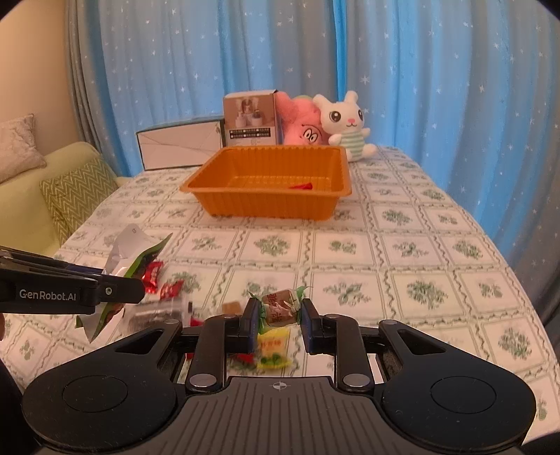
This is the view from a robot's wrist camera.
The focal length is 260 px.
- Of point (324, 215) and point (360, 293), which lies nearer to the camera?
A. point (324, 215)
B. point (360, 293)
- B
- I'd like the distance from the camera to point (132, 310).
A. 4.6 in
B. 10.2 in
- B
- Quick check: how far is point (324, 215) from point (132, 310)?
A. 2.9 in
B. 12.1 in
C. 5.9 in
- B
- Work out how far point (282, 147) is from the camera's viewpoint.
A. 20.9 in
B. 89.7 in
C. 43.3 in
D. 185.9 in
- A
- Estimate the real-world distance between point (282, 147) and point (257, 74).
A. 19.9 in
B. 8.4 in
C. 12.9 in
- A
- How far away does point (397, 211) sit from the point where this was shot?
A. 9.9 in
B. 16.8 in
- B
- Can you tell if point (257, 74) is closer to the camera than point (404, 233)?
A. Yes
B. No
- B
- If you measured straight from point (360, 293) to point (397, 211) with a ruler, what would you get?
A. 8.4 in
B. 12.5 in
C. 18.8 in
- A
